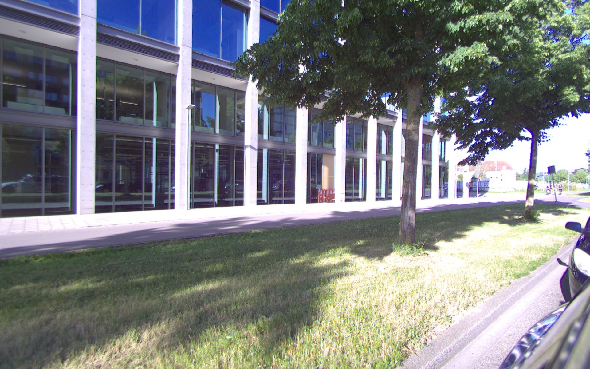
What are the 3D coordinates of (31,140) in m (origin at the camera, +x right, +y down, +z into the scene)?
(-10.28, -1.53, 12.07)

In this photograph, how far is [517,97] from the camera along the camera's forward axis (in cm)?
1137

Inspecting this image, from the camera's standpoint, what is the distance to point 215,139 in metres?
17.0

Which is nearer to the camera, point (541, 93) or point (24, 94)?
point (541, 93)

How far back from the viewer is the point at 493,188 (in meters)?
51.6

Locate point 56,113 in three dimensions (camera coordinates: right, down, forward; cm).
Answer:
(-968, -265, 1257)

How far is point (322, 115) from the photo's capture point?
810cm

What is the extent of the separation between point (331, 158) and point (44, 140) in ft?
56.1

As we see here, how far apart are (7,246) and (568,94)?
16862 mm

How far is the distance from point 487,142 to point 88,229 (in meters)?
16.0

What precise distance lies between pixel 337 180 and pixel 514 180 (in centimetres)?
5081

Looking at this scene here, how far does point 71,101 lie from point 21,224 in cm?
721

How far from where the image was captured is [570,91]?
1067cm

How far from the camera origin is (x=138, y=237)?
7696 mm

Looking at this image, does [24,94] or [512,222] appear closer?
[512,222]

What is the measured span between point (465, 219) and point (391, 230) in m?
5.22

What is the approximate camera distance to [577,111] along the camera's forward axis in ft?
45.3

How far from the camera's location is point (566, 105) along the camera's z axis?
11790 millimetres

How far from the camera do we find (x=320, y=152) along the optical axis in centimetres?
2264

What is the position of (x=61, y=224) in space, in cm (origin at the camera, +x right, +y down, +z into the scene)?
(-694, 127, 923)

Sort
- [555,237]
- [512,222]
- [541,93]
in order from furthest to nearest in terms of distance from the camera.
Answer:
[512,222] → [541,93] → [555,237]

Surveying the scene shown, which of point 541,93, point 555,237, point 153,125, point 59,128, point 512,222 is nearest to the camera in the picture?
point 555,237

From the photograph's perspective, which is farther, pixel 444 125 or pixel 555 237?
pixel 444 125
